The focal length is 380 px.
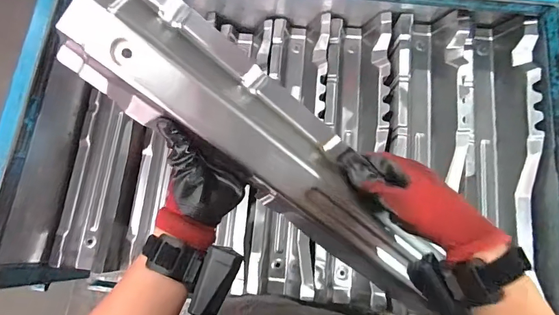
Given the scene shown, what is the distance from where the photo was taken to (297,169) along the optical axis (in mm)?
376

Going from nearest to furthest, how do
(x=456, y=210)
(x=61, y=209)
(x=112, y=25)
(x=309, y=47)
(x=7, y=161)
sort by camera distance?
(x=112, y=25) < (x=456, y=210) < (x=7, y=161) < (x=61, y=209) < (x=309, y=47)

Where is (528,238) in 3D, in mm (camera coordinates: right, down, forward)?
(450, 146, 715)

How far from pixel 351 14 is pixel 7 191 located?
779mm

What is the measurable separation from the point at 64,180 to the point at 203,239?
0.522 metres

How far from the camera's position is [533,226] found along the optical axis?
728mm

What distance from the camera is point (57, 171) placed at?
0.766 meters

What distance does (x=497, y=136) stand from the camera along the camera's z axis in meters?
0.788

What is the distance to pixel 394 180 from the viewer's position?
1.277 ft

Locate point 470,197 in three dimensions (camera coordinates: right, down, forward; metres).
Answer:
(0.363, 0.076, 0.744)

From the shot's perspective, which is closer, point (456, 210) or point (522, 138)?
point (456, 210)

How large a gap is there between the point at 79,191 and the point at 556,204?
3.021ft

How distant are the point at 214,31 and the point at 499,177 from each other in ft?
2.196

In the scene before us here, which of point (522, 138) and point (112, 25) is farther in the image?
point (522, 138)

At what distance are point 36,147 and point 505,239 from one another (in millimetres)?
744

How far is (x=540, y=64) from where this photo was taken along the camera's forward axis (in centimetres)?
75.3

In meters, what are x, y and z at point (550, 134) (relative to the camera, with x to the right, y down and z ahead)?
(0.491, -0.042, 0.712)

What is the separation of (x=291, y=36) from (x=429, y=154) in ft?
1.351

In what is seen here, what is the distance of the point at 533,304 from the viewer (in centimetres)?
31.5

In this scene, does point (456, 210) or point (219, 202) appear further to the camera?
point (219, 202)

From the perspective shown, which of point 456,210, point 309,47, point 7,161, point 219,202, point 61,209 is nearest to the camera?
point 456,210

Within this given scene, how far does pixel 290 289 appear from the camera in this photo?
2.548 feet

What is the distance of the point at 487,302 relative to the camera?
1.085ft
